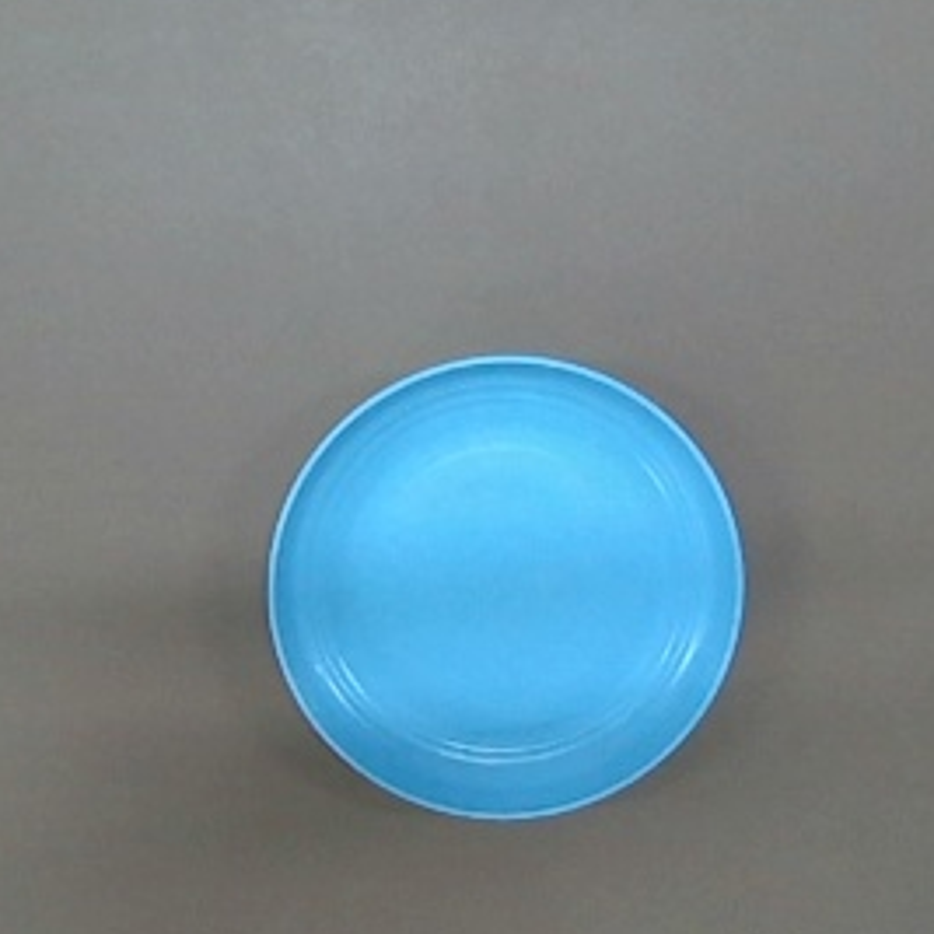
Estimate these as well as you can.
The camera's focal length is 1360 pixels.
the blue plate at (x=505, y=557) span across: 196 millimeters
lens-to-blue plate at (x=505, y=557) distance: 579 millimeters
